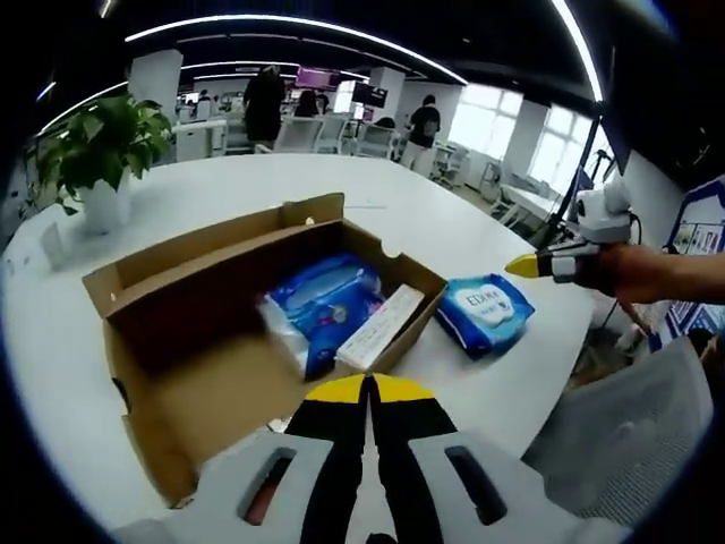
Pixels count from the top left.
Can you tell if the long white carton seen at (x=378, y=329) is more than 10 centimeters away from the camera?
Yes
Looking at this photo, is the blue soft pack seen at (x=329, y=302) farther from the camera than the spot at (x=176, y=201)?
No
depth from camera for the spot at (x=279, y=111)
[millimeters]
2078 millimeters
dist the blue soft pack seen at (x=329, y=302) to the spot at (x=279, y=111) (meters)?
2.752 meters
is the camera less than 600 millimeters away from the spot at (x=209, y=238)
Yes
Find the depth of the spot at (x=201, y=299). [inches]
7.2 inches
